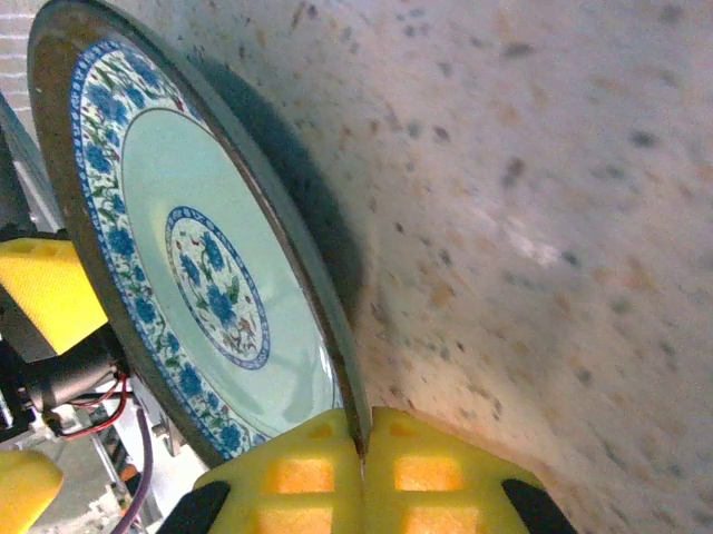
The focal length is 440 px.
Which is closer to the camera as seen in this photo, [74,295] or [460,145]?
[460,145]

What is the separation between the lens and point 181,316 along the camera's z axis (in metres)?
0.167

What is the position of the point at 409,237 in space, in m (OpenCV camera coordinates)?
(0.009, -0.006, 0.074)

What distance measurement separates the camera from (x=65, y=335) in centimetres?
20.2

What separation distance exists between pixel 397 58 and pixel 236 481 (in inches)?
2.60

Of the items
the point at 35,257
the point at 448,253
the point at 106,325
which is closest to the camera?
the point at 448,253

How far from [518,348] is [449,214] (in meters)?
0.023

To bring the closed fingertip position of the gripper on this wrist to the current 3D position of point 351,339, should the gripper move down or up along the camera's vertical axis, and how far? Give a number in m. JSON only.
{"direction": "up", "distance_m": 0.023}

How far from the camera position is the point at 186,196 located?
0.125m

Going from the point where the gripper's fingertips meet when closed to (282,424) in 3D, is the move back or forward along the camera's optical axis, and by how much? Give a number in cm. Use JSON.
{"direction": "forward", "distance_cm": 4.6}

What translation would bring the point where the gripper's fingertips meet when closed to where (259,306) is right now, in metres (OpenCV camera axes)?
(-0.029, -0.025, 0.030)

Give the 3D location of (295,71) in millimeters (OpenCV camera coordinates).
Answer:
(-12, -37, 81)

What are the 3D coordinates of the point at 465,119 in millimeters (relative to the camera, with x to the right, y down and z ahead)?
(14, -20, 58)

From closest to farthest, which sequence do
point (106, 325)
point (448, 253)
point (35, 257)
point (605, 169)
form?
point (605, 169) → point (448, 253) → point (35, 257) → point (106, 325)

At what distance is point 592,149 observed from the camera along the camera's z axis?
0.158 ft

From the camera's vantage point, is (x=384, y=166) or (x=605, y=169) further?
(x=384, y=166)

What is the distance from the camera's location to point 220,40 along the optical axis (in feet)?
0.313

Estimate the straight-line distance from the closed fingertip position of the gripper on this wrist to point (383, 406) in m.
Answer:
0.008

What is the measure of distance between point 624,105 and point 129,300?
0.181 metres

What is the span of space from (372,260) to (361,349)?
24mm

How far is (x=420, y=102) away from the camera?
0.063 meters

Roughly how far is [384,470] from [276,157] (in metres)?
0.066

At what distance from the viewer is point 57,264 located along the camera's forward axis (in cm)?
18.3

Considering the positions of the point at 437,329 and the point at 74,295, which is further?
the point at 74,295

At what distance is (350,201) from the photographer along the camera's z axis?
0.082 meters

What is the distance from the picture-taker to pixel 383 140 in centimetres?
7.1

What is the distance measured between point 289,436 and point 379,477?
0.020 meters
